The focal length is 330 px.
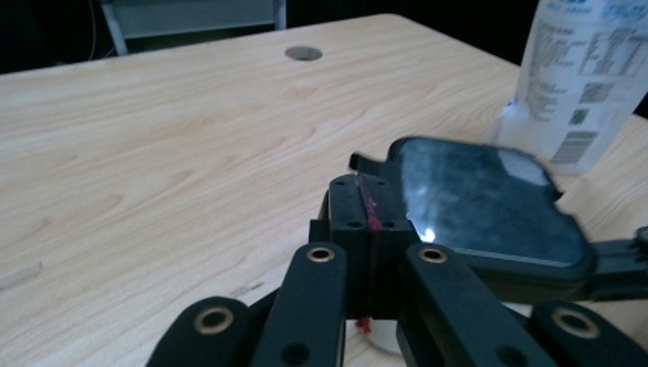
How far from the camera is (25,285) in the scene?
0.18 metres

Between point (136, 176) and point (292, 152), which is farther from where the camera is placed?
point (292, 152)

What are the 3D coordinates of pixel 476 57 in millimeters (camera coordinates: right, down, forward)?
(219, -183, 477)

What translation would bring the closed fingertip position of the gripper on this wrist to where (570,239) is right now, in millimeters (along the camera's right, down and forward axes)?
(77, 12, 2)

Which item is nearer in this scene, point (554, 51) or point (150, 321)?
point (150, 321)

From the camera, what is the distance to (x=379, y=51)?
1.520ft

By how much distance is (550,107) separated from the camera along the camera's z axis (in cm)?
24.4

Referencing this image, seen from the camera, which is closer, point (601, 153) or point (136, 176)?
point (136, 176)

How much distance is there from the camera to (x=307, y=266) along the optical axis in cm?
6.7

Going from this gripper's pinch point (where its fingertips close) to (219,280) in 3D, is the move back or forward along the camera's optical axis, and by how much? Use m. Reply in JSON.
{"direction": "forward", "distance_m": 0.078}

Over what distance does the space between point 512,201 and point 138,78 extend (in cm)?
37.2

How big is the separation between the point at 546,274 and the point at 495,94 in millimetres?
358

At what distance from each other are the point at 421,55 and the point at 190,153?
34.8cm

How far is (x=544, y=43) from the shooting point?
23.0 centimetres

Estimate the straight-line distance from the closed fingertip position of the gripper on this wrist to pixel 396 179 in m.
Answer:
0.03

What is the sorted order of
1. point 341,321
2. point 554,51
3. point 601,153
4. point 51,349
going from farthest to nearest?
point 601,153
point 554,51
point 51,349
point 341,321

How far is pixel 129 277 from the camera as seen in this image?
188mm

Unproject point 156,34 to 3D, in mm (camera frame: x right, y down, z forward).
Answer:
(-718, -640, 1410)

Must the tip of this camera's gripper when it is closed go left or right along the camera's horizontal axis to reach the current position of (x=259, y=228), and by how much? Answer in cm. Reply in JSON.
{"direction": "left", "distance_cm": 5.3}

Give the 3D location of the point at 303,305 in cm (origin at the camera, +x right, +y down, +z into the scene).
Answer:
(-0.4, 2.1, 5.6)

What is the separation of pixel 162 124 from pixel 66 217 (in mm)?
114

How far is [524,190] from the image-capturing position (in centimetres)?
13.2

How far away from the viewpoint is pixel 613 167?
30.4 cm

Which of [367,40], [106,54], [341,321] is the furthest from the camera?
[106,54]

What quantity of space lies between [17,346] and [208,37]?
1.62 metres

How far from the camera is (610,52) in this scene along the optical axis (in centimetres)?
22.3

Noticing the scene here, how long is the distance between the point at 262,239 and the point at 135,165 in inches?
4.87
